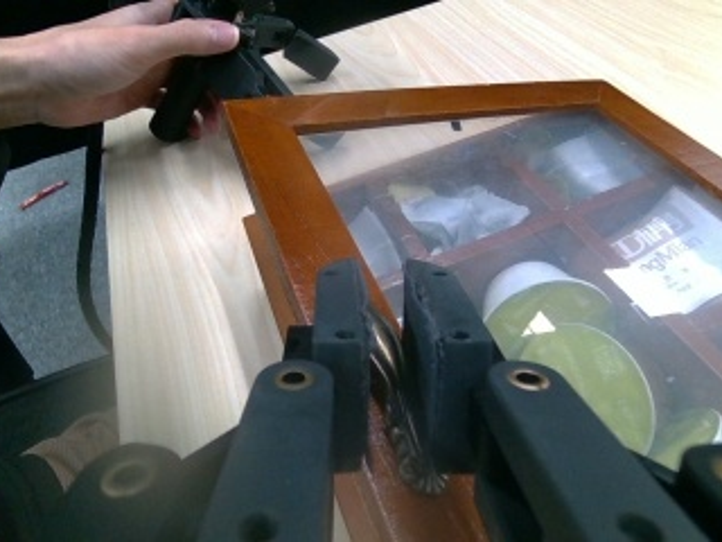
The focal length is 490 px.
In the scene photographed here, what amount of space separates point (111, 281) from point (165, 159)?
11.5 centimetres

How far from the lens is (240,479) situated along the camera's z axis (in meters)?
0.05

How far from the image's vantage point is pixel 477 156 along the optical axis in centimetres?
23.7

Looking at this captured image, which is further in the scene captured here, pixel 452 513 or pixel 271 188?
pixel 271 188

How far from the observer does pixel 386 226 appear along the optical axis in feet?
0.65

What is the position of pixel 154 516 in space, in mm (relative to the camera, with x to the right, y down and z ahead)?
(-22, 26, 51)

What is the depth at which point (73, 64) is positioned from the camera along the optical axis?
0.913 ft

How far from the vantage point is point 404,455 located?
0.303ft

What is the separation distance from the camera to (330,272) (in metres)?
0.11

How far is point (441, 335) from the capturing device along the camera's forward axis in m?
0.08

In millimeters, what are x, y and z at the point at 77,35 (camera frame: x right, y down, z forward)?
(-167, -139, 280)

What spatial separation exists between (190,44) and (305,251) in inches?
7.61

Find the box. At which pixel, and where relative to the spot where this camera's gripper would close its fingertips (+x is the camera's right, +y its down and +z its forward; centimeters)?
(292, 215), offset (-2.8, -2.6, 6.1)

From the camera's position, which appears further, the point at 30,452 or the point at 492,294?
the point at 30,452

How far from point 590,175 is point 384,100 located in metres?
0.10

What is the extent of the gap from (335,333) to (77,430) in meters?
0.35

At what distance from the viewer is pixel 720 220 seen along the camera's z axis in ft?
0.70

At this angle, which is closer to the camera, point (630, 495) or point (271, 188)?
point (630, 495)

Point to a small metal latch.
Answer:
(391,373)
